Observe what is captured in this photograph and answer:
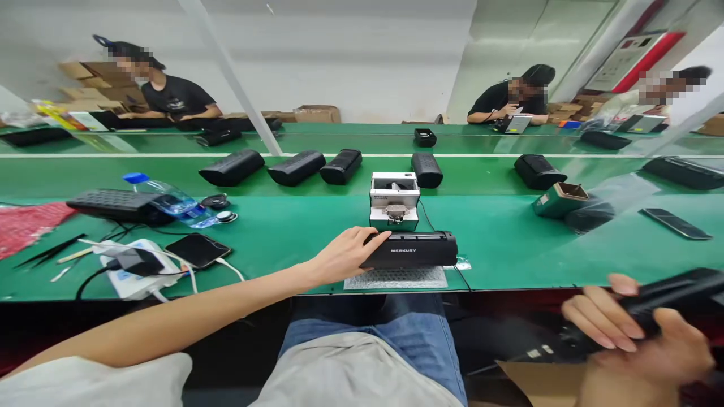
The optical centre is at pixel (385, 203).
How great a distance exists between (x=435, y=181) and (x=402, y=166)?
0.260 meters

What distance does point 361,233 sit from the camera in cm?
35.2

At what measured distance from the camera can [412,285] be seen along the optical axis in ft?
1.277

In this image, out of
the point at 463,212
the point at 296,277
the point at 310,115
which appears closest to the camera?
the point at 296,277

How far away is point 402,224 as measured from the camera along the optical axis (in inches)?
18.83

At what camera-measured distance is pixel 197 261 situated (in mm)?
424

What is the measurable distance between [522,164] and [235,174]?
119.6 cm

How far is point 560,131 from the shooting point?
1608mm

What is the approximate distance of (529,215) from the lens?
1.975ft

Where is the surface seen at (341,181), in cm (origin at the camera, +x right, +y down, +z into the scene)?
(-16.9, -11.1, 68.1)

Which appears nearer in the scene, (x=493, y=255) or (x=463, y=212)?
(x=493, y=255)

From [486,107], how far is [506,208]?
150.6cm

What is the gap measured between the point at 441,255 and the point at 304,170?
0.632 meters

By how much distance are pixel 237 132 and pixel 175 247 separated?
1.167 metres

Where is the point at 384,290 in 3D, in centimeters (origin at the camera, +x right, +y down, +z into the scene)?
(-0.4, 25.3, 38.6)

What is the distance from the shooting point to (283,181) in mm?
657

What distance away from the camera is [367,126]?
1.325 meters

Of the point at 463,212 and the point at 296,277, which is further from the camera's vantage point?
the point at 463,212

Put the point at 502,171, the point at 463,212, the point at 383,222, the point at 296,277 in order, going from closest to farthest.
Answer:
the point at 296,277, the point at 383,222, the point at 463,212, the point at 502,171

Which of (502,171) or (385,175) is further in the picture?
(502,171)

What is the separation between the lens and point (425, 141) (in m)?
1.052

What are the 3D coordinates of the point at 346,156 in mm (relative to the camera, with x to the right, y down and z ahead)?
(-160, -245, 708)

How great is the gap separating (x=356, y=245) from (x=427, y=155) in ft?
1.935
